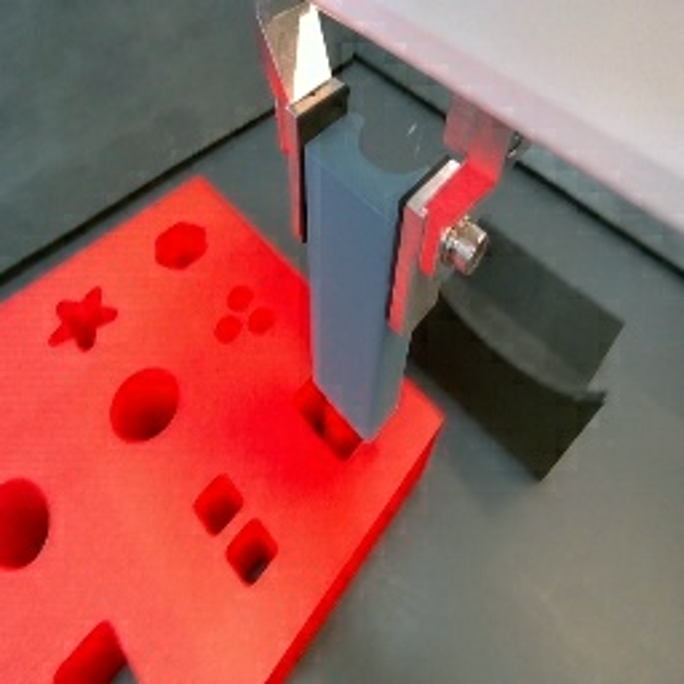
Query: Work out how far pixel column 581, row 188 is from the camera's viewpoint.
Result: 40.5 cm
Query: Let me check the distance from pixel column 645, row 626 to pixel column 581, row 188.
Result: 29.6 cm
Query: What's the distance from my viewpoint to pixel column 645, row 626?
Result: 23.6 cm
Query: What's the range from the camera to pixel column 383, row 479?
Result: 21.4 cm
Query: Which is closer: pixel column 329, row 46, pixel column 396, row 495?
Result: pixel column 396, row 495
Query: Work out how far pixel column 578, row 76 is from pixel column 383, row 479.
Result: 17.2 cm
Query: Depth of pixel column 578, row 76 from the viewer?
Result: 6.4 cm
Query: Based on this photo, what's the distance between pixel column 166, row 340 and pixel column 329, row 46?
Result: 36.1 cm
